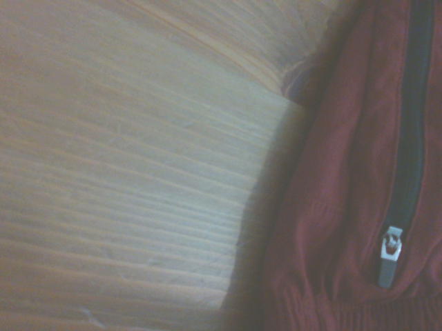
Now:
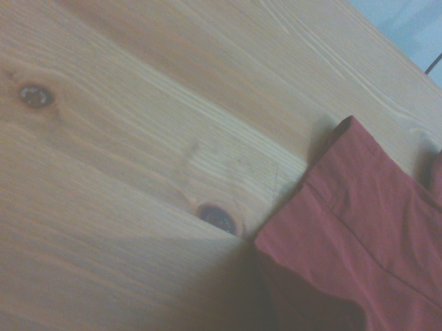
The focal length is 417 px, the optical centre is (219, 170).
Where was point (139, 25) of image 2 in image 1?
out of view
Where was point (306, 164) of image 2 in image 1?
out of view
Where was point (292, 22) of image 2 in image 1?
out of view
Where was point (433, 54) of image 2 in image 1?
out of view
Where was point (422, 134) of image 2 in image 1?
out of view
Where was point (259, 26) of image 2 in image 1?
out of view
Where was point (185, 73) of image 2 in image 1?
out of view
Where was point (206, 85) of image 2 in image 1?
out of view
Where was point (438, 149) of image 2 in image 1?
out of view
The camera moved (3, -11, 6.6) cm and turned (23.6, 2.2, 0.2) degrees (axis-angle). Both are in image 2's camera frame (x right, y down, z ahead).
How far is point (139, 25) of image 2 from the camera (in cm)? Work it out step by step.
Same point in image 1: out of view, so can't triangulate
Depth by eye ≈ 18.7 cm
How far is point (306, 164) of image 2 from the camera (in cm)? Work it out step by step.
Same point in image 1: out of view, so can't triangulate
Depth by eye ≈ 22.2 cm
